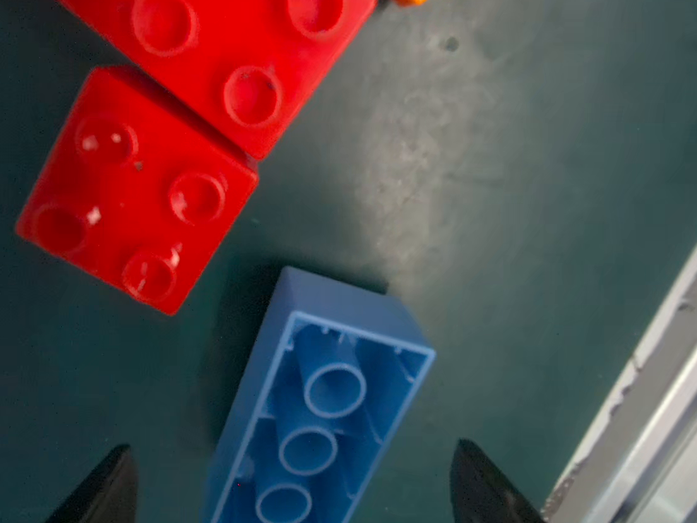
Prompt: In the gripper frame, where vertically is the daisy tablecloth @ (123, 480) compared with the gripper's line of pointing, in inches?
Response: I can't spot any daisy tablecloth.

